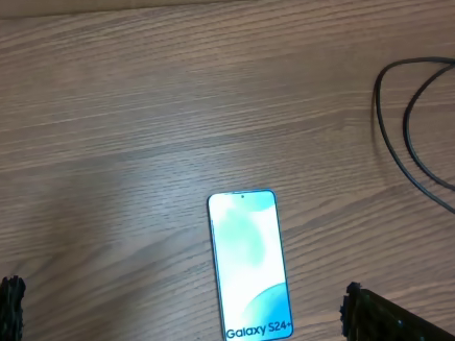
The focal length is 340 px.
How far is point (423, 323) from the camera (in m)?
0.072
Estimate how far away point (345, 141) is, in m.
0.404
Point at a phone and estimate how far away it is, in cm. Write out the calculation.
Location: (254, 292)
Endpoints: (216, 271), (284, 262)
Span in the image = √((284 − 216)² + (271 − 262)²) = 69 px
Physical span ≈ 7.5 cm
Distance from the camera = focal length × physical span / span in the image = 340 × 7.5 / 69 = 37.0 cm
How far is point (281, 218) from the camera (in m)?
0.378
